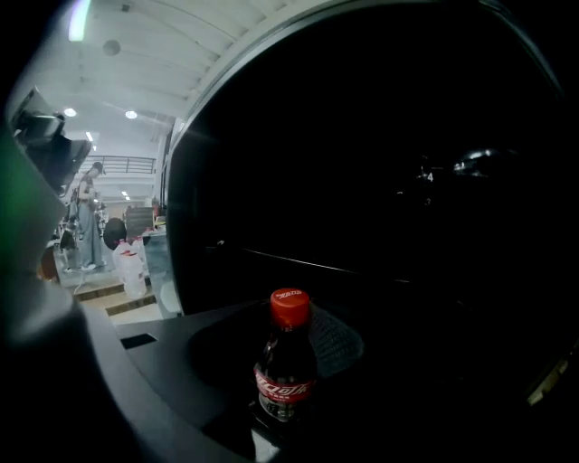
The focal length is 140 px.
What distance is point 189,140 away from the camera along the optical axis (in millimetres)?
126

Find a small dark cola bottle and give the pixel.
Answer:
[285, 366]

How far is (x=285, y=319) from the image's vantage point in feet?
0.29

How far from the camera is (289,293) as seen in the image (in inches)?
4.02

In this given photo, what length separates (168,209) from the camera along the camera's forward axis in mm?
158

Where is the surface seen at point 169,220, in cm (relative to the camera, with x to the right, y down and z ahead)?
(-17.5, -1.8, 16.0)

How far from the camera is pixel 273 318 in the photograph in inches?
3.62

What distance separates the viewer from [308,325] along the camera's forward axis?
0.293 feet

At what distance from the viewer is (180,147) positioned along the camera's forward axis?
0.13 metres

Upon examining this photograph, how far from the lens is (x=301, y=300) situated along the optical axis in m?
0.10

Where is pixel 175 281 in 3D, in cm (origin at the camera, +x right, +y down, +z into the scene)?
(-17.8, 7.6, 16.7)
